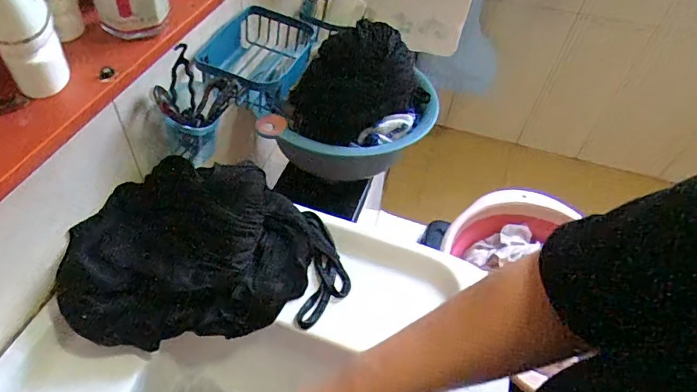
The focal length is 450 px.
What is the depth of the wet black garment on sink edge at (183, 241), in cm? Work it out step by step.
Opposite edges: (54, 288), (335, 246)
Actual size ≈ 32.4 cm
Apparent size = √((335 − 54)² + (288 − 246)²) = 284 px
Depth = focal length × actual size / apparent size = 450 × 32.4 / 284 = 51.3 cm
